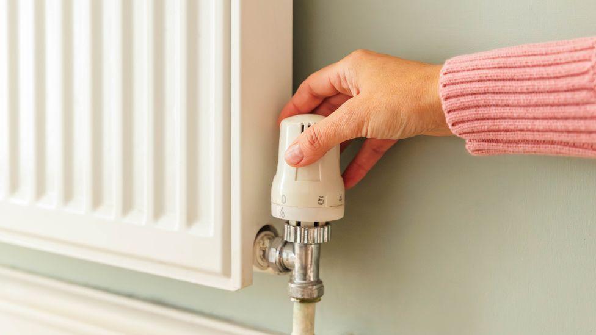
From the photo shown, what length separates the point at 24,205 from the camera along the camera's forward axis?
689 mm

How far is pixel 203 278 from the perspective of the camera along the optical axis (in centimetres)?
58

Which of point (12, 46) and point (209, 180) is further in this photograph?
point (12, 46)

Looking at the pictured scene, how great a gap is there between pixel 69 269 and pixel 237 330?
0.30 m

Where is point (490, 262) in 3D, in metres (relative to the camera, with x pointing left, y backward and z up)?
(-0.18, -0.54, -0.09)

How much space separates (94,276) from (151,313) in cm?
13

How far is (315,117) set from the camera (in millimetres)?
532

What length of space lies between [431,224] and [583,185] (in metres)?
0.14

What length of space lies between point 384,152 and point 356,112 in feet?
0.31

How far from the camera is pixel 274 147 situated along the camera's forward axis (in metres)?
0.58

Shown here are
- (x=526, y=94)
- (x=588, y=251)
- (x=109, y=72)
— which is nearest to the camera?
(x=526, y=94)

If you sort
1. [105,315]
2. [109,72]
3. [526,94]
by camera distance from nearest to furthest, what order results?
[526,94]
[109,72]
[105,315]

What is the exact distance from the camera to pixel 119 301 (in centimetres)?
76

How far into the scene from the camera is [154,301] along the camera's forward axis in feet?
2.47

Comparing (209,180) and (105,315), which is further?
(105,315)

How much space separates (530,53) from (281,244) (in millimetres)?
290

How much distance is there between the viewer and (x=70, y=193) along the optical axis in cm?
66

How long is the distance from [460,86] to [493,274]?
0.65ft

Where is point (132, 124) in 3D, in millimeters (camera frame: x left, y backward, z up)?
(175, -604, 45)

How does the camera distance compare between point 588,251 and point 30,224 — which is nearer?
point 588,251

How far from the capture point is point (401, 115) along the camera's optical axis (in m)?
0.48

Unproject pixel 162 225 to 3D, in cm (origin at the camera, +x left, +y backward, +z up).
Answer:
(14, -59, -6)

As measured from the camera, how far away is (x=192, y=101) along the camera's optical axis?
0.55m
